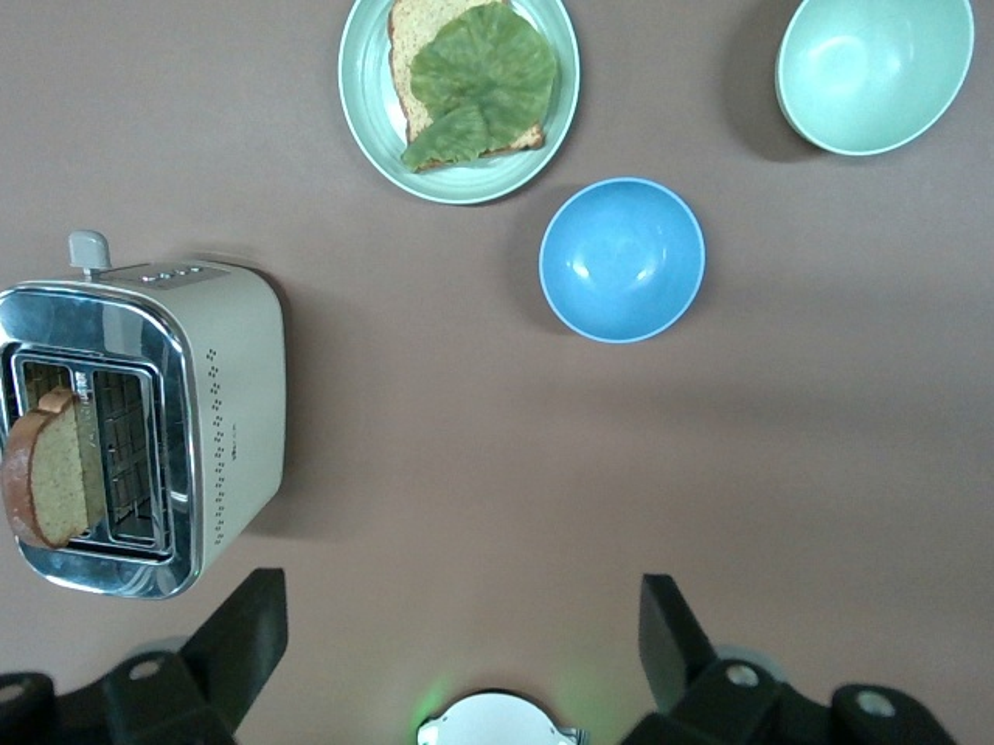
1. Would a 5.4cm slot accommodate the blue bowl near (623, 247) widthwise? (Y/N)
N
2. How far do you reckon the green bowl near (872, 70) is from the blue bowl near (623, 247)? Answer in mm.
Looks like 236mm.
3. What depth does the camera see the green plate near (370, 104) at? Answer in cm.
That's 51.0cm.
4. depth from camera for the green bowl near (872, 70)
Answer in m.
0.477m.
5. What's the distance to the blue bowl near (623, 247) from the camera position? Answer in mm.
527mm from the camera.
